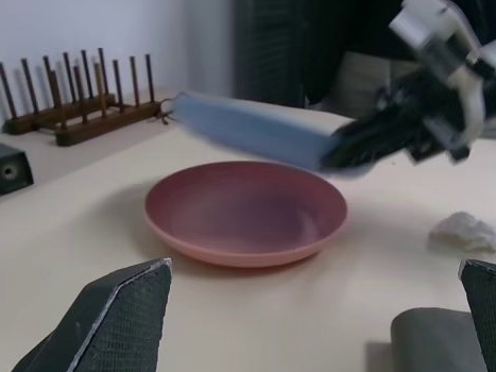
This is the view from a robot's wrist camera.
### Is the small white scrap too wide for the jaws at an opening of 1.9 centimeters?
yes

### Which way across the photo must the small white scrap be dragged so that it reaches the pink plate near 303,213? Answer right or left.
left

